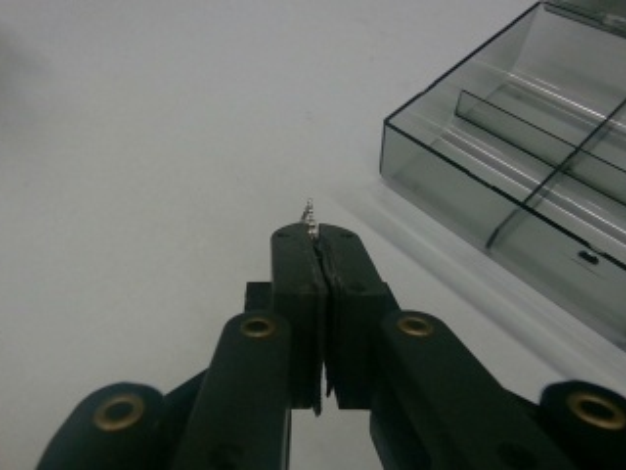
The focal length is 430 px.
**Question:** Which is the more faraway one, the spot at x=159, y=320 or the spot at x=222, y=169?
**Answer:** The spot at x=222, y=169.

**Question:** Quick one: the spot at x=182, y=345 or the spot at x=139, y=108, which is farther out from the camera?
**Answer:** The spot at x=139, y=108.

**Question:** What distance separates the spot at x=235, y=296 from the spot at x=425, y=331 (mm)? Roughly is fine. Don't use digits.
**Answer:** One hundred thirty-three millimetres.

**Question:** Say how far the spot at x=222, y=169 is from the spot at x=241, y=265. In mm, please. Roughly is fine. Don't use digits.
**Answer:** Sixty-four millimetres.

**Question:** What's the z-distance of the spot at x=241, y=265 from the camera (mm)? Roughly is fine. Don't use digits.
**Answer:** Two hundred two millimetres.

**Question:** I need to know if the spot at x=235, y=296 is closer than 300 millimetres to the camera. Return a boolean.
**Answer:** True

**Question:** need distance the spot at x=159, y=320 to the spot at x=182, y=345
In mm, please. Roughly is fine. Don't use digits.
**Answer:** Eighteen millimetres.

